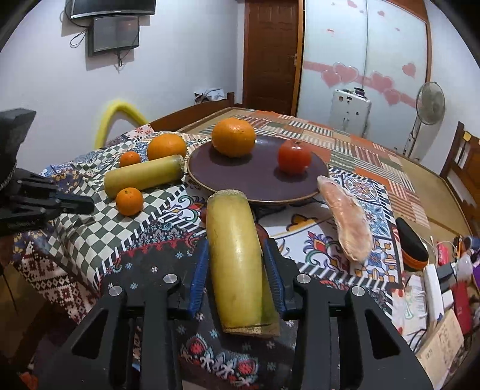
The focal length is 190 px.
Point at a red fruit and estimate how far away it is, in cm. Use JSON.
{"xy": [294, 157], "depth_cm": 22.3}
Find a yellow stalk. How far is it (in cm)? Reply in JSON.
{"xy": [237, 255], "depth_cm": 11.4}
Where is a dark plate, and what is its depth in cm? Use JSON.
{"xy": [258, 180], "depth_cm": 23.8}
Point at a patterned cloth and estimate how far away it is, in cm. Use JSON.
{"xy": [90, 240], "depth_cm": 15.4}
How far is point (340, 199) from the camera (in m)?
0.17
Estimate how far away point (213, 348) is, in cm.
9.3
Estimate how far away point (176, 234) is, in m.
0.17
